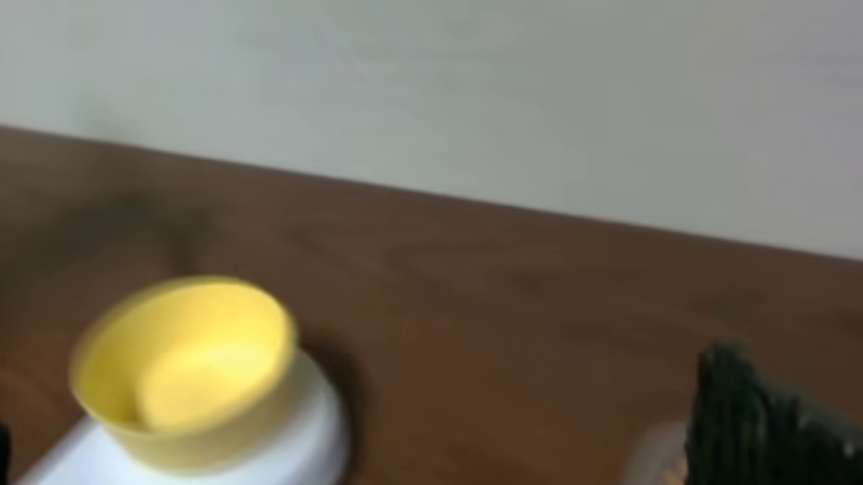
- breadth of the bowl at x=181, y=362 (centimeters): 11.8
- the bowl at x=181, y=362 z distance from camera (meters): 0.423
